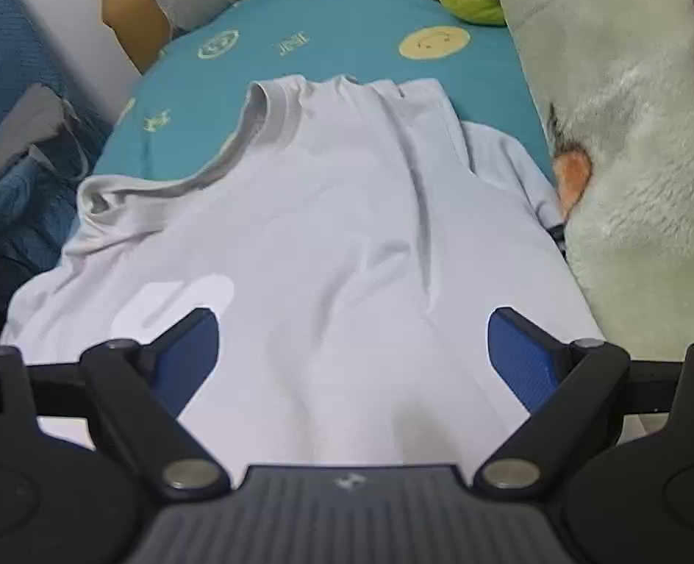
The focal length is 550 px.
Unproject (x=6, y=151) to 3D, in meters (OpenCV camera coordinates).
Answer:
(-0.673, -0.228, 0.904)

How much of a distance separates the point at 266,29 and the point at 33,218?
56.0 centimetres

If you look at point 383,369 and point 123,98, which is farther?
point 123,98

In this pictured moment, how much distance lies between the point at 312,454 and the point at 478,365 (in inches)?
3.34

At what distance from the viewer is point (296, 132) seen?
416 millimetres

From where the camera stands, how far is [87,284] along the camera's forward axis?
0.428 m

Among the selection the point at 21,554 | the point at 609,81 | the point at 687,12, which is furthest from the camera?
the point at 609,81

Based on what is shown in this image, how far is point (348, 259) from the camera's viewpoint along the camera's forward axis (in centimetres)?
31.8

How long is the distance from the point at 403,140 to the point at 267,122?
133 millimetres

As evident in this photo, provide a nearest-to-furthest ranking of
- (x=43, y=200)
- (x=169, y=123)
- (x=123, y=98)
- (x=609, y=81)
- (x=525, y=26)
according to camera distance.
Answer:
(x=609, y=81) → (x=525, y=26) → (x=169, y=123) → (x=43, y=200) → (x=123, y=98)

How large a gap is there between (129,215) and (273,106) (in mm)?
159

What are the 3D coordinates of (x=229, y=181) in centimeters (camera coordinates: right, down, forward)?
(-9.8, -8.2, 44.2)

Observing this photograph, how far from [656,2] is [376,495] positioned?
0.200 metres

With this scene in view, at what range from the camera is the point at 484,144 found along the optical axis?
0.309 metres

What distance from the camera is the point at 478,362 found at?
0.235 metres

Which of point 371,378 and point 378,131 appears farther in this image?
point 378,131

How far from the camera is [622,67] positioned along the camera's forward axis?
0.185 metres

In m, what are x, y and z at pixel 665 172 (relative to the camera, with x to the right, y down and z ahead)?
(0.120, -0.037, 0.178)

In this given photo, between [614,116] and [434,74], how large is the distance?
266 mm

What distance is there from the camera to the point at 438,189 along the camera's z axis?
303mm

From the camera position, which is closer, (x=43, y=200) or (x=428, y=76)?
(x=428, y=76)

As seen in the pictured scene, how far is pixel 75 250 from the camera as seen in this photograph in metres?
0.444

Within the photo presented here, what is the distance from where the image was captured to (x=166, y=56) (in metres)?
0.887
